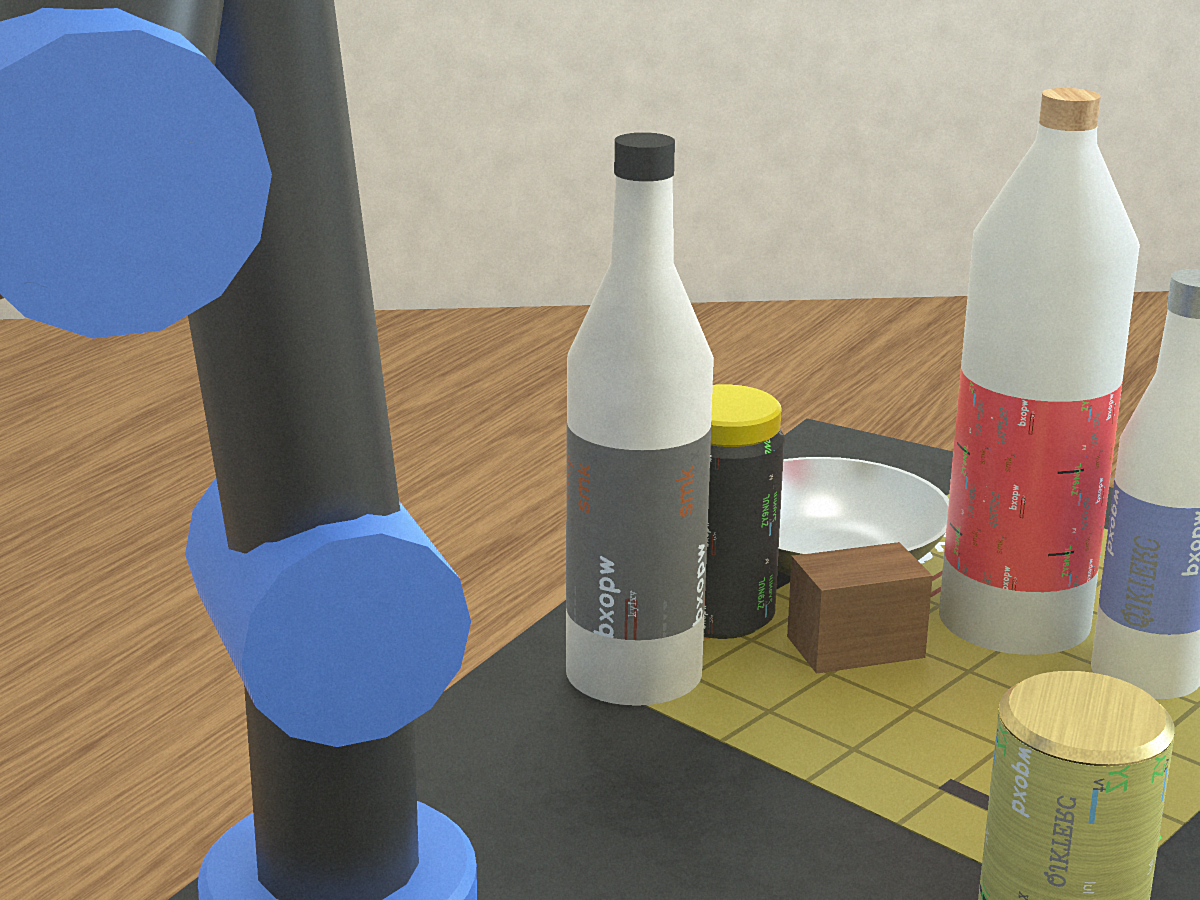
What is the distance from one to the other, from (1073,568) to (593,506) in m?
0.282

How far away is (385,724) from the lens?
77.8 cm

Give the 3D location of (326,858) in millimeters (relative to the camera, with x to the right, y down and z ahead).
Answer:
(-115, 171, 813)

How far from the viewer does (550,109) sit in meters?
3.800

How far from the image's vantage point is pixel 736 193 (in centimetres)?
390.8

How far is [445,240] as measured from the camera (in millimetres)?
3884

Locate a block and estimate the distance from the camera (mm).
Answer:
(859, 607), 1069 mm

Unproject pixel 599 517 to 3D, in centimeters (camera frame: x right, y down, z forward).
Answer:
(0.0, 3.5, 100.7)

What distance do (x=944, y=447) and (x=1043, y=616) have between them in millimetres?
2250

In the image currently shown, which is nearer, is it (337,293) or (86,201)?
(86,201)

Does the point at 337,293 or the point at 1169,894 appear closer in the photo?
the point at 337,293

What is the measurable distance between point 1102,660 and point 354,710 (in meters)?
0.480

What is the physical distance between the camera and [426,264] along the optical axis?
3.900 m

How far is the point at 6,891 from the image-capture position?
7.040ft

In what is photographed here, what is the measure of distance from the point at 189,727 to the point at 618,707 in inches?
60.19

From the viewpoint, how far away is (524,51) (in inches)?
147.62

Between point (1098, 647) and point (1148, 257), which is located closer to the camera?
point (1098, 647)

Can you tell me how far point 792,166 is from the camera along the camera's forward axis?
389.8cm
